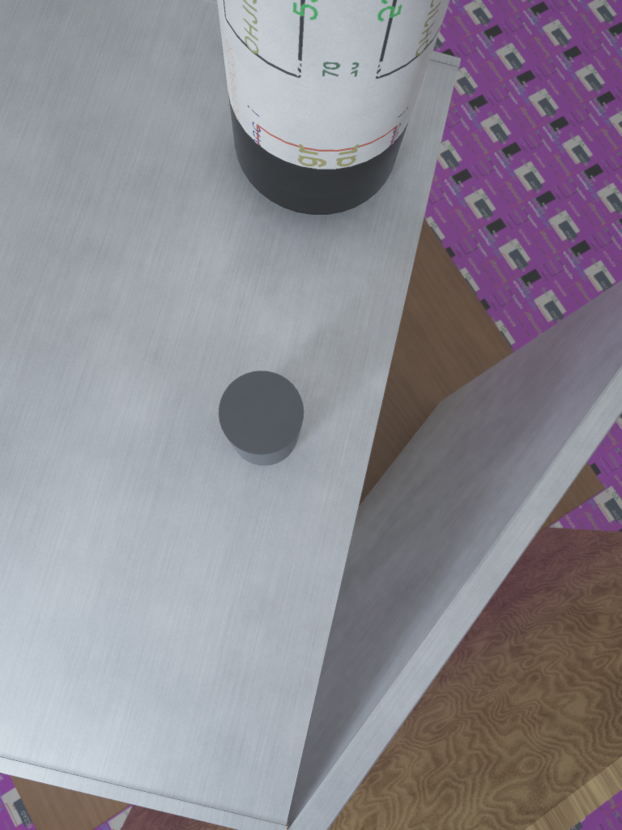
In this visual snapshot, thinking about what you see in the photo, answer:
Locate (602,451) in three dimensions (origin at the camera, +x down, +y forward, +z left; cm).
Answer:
(10.3, 156.5, -82.0)

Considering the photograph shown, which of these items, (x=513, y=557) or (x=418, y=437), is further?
(x=418, y=437)

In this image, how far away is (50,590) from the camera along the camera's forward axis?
0.830 ft

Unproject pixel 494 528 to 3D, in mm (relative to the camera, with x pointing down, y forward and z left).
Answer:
(58, 282, -93)

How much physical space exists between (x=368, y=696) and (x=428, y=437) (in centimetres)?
47.6

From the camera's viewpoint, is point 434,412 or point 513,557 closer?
point 513,557

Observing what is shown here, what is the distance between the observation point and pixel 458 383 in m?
0.885

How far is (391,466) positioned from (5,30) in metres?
0.670

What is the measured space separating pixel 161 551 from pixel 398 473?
49.7 cm

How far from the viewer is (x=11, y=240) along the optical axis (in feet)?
0.918

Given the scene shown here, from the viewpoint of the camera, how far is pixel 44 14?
30.2 centimetres

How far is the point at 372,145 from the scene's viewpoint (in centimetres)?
24.4

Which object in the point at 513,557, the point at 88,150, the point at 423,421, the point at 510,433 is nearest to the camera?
the point at 513,557

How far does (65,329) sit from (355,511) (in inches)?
6.59

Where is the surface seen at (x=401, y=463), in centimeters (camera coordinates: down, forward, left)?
(6.6, 76.6, -12.4)

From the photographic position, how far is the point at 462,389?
75.0 centimetres

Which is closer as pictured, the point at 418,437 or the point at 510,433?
the point at 510,433

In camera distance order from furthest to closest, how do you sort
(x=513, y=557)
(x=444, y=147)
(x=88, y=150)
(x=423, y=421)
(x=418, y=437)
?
(x=444, y=147) → (x=423, y=421) → (x=418, y=437) → (x=88, y=150) → (x=513, y=557)

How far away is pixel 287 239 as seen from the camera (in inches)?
11.36

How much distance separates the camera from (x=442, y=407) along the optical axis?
0.803m

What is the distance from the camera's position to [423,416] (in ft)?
2.864

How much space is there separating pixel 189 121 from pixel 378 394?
0.177 meters

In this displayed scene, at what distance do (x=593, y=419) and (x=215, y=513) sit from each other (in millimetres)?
194
